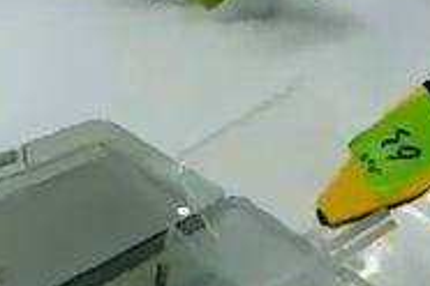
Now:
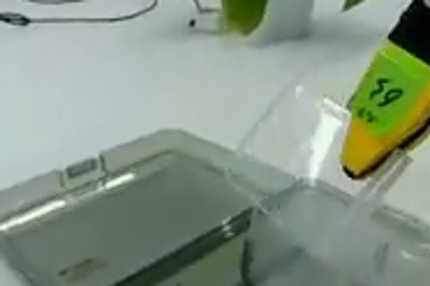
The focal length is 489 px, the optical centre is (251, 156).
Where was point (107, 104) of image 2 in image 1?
[49, 78]
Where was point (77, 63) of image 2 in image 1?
[28, 27]
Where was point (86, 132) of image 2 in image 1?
[22, 110]
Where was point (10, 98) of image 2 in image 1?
out of view
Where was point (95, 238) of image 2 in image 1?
[3, 245]
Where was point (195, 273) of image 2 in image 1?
out of view
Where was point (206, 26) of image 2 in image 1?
out of view
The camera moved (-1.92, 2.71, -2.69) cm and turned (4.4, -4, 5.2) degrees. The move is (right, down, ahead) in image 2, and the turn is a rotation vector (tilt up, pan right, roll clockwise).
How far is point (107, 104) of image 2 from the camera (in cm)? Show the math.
Match in image 1: (49, 78)
Lens distortion: too large to triangulate
Depth ≈ 45.3 cm
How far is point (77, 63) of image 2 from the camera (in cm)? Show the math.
Match in image 1: (28, 27)
Lens distortion: too large to triangulate
Depth ≈ 55.3 cm
